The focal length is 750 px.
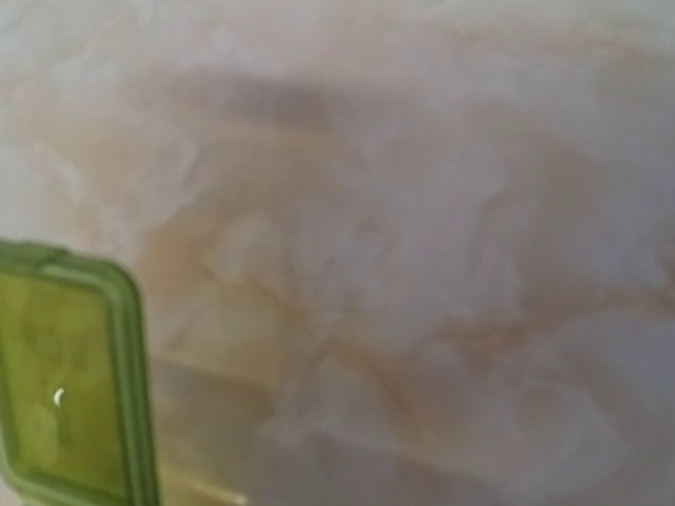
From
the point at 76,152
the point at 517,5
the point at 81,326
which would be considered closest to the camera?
the point at 81,326

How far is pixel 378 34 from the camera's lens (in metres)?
0.118

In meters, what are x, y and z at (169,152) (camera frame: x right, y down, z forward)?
(-0.029, -0.017, 0.129)

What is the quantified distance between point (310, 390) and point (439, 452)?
0.072 ft

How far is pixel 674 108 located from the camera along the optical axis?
0.332 feet

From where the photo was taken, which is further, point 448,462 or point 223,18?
point 223,18

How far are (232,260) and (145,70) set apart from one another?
0.132 ft

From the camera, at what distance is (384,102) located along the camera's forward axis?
11.6cm

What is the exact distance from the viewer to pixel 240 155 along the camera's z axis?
12.4 centimetres

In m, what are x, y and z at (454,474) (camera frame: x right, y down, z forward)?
(0.017, 0.032, 0.106)

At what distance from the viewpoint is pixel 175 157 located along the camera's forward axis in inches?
5.04

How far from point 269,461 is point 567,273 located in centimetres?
5.4

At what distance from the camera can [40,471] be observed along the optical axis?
102 millimetres

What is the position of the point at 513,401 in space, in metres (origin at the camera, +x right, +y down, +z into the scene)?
(0.025, 0.021, 0.104)

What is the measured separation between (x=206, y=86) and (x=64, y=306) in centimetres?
5.3

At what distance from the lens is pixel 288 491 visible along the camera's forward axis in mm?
114

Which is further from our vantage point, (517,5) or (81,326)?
(517,5)

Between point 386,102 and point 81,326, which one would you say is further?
point 386,102

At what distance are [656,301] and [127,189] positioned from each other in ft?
0.291

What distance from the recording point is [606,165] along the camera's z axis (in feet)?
0.340

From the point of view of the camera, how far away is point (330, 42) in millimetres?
121

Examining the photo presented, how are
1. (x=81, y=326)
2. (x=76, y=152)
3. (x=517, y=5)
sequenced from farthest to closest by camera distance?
(x=76, y=152)
(x=517, y=5)
(x=81, y=326)

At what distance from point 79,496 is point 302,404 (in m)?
0.036
